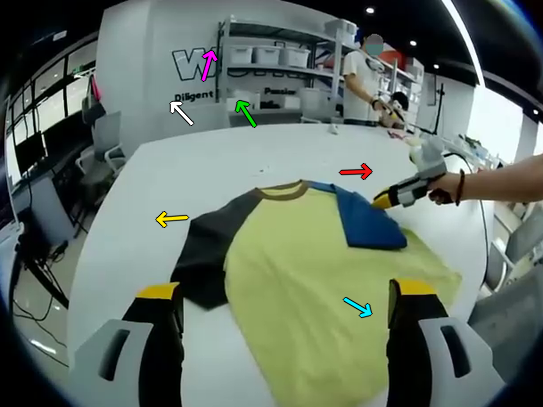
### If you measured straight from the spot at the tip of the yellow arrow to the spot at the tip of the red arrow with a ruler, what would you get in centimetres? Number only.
61.7

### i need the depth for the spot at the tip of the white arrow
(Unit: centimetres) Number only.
197.6

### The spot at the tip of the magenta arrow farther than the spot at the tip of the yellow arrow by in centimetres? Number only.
146.9

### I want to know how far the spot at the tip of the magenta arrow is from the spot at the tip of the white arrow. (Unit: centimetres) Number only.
87.0

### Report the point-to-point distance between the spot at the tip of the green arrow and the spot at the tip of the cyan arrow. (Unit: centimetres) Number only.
215.0

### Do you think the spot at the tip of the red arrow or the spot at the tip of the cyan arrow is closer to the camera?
spot at the tip of the cyan arrow

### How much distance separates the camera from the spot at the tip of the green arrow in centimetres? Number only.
186.4

